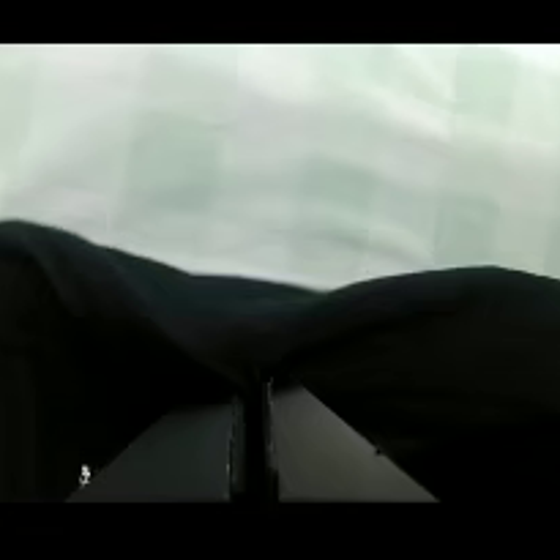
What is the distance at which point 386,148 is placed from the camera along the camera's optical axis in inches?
12.42

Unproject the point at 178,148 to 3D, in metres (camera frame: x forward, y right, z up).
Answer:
(0.273, -0.042, 0.055)

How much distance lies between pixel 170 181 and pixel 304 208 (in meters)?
0.06

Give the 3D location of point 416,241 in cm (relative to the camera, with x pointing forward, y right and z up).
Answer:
(32.4, 6.7, 1.9)

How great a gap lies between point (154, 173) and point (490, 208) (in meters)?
0.18

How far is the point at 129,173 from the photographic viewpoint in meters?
0.27

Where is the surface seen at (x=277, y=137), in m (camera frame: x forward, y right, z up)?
(0.292, -0.001, 0.063)

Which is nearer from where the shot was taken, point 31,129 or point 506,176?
point 31,129

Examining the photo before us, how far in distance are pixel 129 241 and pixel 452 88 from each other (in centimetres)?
17.9

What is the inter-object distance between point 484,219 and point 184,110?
165 millimetres

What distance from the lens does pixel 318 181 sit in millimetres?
301

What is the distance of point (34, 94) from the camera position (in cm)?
25.0

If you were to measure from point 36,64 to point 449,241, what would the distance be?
0.21 metres

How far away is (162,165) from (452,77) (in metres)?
0.16

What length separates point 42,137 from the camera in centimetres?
25.1

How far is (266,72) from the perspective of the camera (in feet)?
0.95

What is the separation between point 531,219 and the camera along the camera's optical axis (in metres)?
0.35

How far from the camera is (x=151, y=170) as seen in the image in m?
0.27

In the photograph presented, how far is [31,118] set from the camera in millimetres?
249
